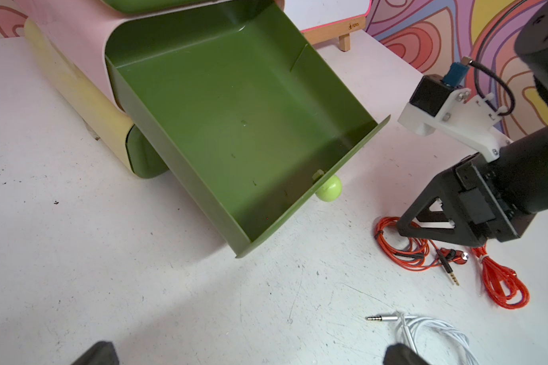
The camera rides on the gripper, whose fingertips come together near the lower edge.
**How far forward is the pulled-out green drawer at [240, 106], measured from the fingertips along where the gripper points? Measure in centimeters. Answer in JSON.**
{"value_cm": 22.3}

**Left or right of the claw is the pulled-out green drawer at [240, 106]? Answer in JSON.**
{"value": "left"}

